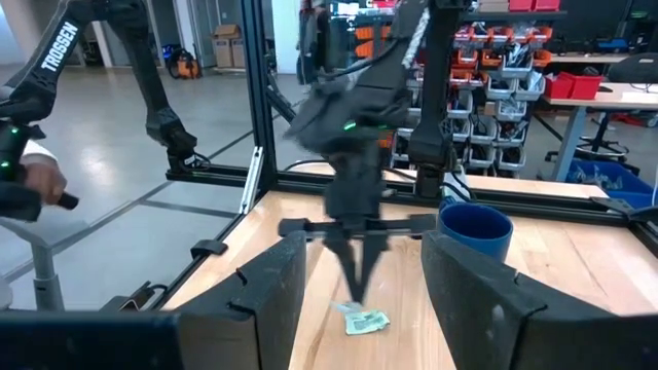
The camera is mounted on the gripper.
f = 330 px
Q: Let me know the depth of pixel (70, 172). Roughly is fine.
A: 3.27 m.
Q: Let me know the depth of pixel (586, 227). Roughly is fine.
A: 0.61 m.
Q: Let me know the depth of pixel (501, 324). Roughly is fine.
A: 0.06 m.
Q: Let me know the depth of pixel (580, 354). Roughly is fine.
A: 0.05 m.
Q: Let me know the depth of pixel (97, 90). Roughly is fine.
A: 5.39 m.
